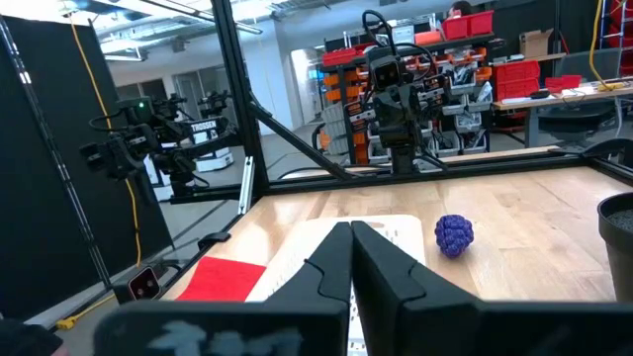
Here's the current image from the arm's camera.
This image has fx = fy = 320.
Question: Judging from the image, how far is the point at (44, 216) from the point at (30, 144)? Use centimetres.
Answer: around 42.7 cm

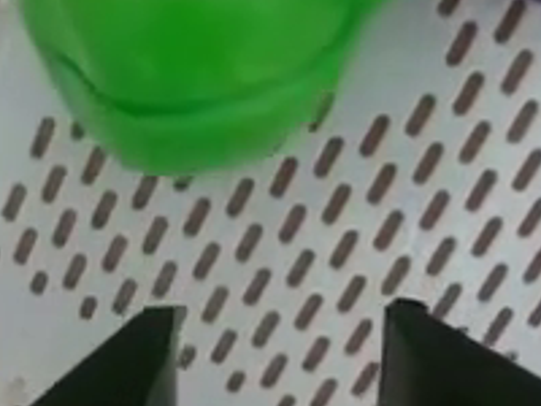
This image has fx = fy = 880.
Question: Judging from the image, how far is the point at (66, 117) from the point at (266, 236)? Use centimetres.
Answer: around 4.6 cm

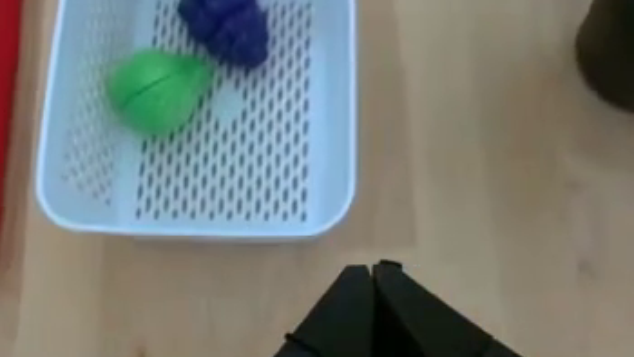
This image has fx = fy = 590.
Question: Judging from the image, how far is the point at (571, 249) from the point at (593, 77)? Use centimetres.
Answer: around 11.0 cm

